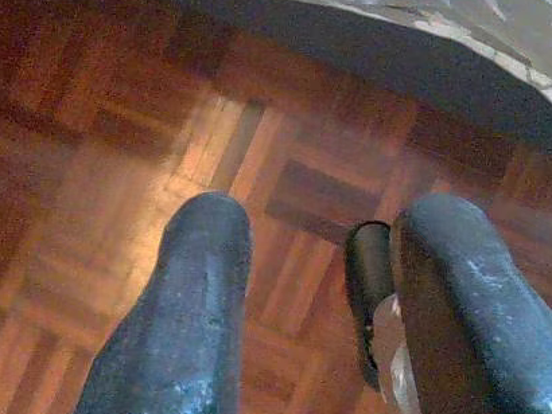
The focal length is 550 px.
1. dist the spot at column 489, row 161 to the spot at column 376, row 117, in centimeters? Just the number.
15.2
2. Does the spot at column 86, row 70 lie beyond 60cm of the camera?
Yes.
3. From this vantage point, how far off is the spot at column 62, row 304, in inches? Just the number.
27.9
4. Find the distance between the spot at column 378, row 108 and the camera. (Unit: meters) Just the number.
0.684
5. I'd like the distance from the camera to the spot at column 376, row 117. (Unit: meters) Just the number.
0.684
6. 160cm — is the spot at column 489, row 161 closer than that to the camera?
Yes.
